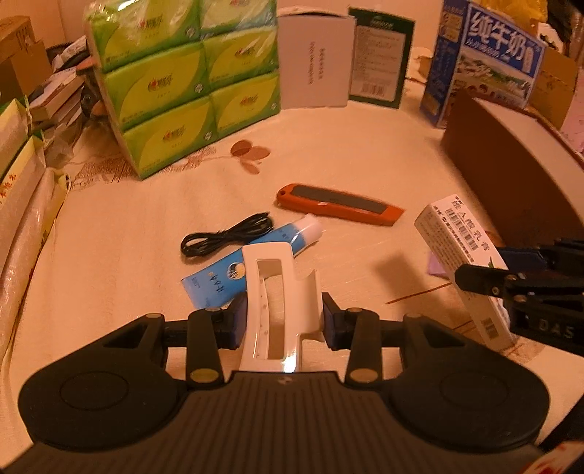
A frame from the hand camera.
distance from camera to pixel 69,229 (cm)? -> 28.6 cm.
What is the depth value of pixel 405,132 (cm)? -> 43.0 cm.
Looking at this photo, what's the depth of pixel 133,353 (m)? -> 0.063 m.
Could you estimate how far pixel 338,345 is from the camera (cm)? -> 10.1 cm.
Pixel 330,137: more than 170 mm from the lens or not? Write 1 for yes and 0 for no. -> 1
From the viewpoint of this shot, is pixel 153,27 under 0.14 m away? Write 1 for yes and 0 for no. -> 0
